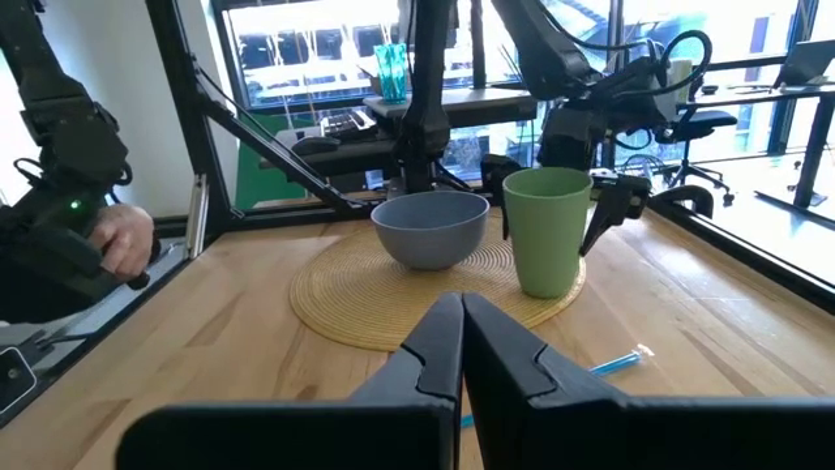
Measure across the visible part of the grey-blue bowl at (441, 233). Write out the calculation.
Physical size ≈ 12.5 cm
Edge pixels: (376, 230), (484, 230)
Apparent size = 484 − 376 = 108 px
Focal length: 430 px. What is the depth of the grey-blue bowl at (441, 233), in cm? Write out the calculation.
Distance from the camera = focal length × physical size ÷ apparent size = 430 × 12.5 ÷ 108 = 49.8 cm
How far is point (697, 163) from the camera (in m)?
3.54
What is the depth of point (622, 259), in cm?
52.2
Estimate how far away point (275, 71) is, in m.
3.27
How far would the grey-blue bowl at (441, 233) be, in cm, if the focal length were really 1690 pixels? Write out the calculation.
Distance from the camera = focal length × physical size ÷ apparent size = 1690 × 12.5 ÷ 108 = 195.6 cm
